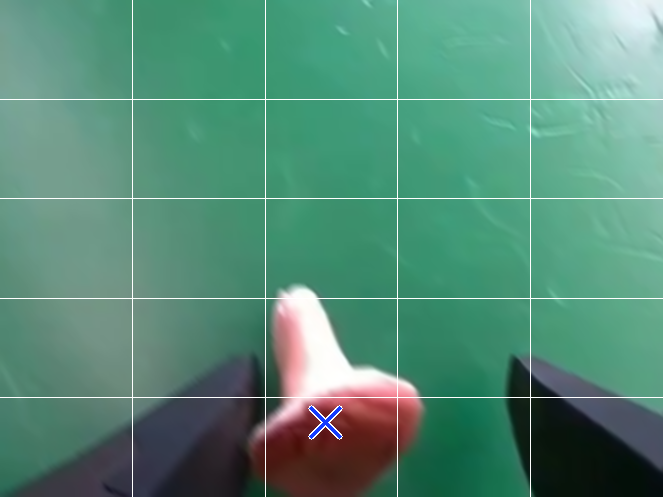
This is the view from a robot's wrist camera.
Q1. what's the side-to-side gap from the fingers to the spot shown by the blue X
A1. left by 0.5 inches

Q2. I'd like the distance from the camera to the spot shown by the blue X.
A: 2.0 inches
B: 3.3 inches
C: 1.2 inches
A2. B: 3.3 inches

